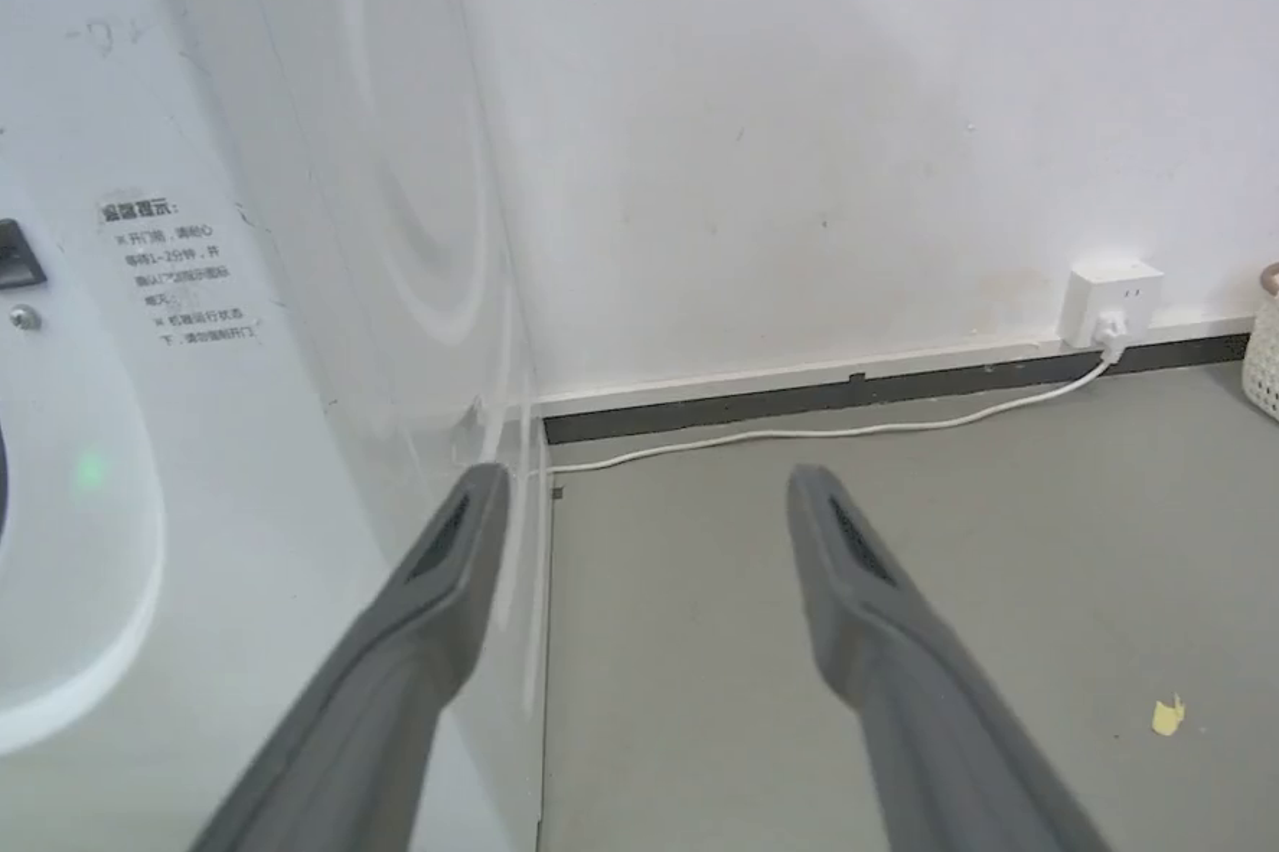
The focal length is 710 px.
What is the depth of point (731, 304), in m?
0.805
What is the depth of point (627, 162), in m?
0.713
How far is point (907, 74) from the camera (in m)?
0.674
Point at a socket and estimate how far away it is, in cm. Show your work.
Position in the image: (1118, 283)
Edges: (1064, 304), (1157, 304)
Size in pixels = 1157 − 1064 = 93 px
Real size ≈ 11.0 cm
Depth = focal length × real size ÷ size in pixels = 710 × 11.0 ÷ 93 = 84.0 cm
